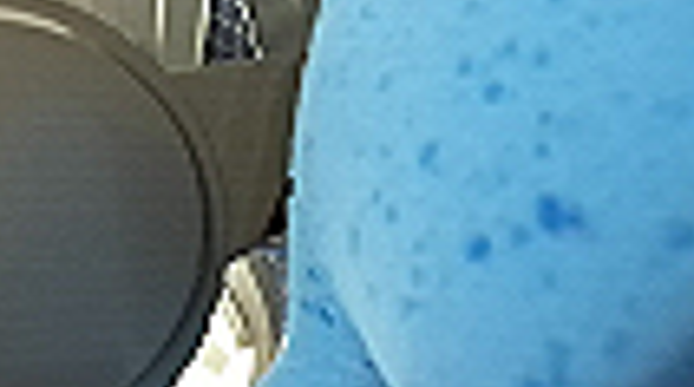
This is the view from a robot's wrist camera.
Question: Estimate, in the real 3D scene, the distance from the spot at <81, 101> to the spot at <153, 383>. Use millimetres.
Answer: Approx. 86 millimetres

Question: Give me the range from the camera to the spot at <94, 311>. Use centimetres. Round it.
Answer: Approx. 16 centimetres

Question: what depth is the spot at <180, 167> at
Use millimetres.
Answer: Approx. 181 millimetres

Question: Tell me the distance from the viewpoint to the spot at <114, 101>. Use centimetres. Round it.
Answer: Approx. 17 centimetres

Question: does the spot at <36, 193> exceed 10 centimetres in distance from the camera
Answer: Yes

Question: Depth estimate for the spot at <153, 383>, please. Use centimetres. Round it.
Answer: Approx. 18 centimetres

